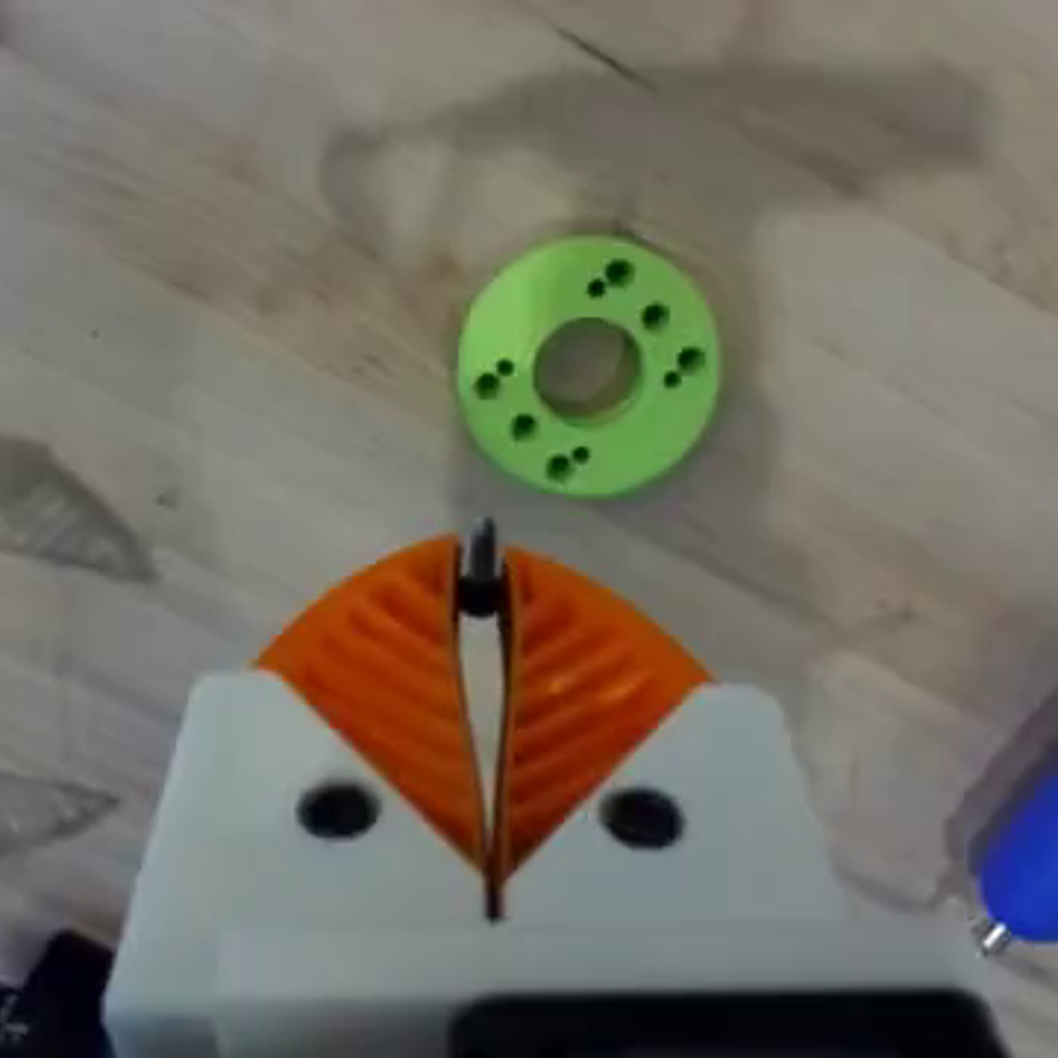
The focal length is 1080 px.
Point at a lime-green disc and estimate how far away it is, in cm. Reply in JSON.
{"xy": [595, 277], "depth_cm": 34.7}
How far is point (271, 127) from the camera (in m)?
0.354
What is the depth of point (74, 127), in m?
0.356
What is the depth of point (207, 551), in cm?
40.7
